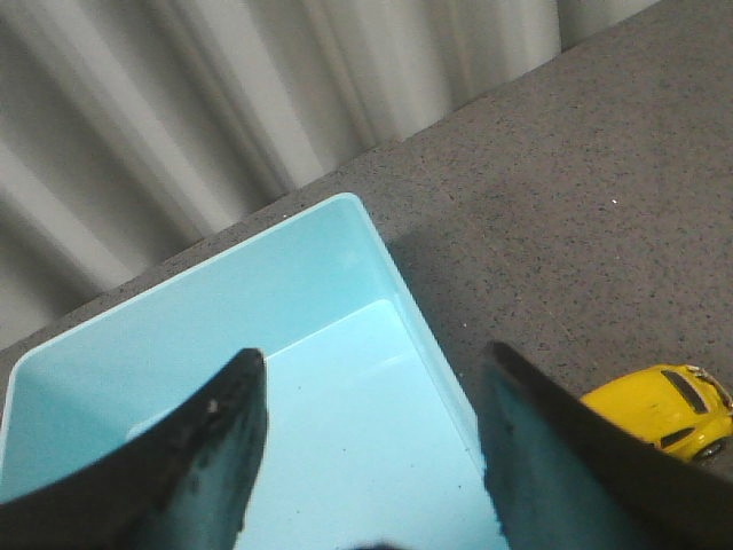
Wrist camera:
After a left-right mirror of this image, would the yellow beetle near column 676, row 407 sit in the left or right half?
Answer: left
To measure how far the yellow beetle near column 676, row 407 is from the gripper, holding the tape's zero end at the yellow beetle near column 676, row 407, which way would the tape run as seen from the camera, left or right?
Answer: left
